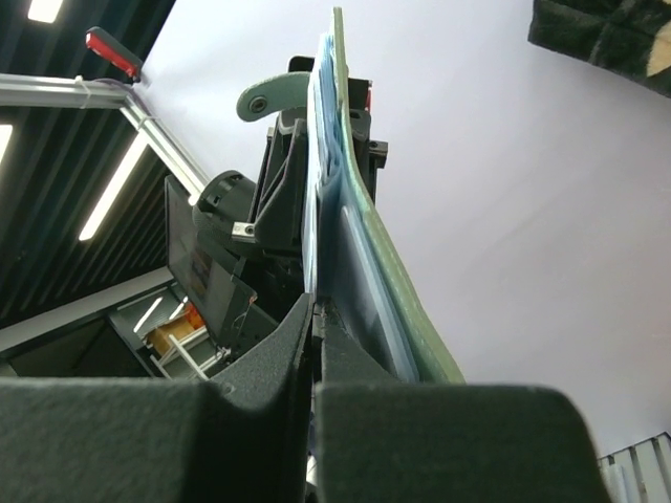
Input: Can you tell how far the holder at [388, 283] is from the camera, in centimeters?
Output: around 12 cm
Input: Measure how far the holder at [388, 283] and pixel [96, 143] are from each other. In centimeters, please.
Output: around 342 cm
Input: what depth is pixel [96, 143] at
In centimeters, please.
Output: around 303 cm
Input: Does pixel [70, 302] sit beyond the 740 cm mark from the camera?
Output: no
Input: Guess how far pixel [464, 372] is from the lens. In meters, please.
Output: around 0.66 m
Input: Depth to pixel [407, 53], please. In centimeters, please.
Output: around 58 cm
